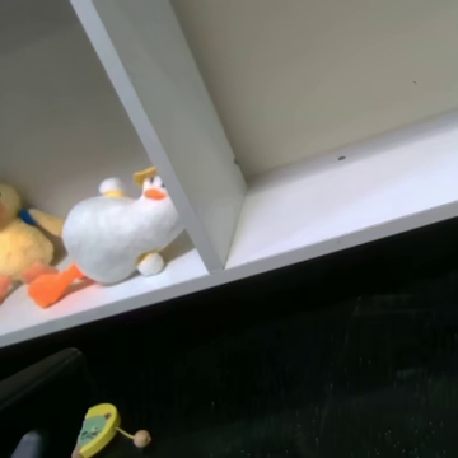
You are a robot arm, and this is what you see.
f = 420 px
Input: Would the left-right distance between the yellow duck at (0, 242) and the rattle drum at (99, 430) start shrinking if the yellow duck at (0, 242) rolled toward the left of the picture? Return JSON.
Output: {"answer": "no"}
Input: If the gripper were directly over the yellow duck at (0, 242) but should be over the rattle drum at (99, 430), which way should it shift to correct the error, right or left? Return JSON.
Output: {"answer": "right"}
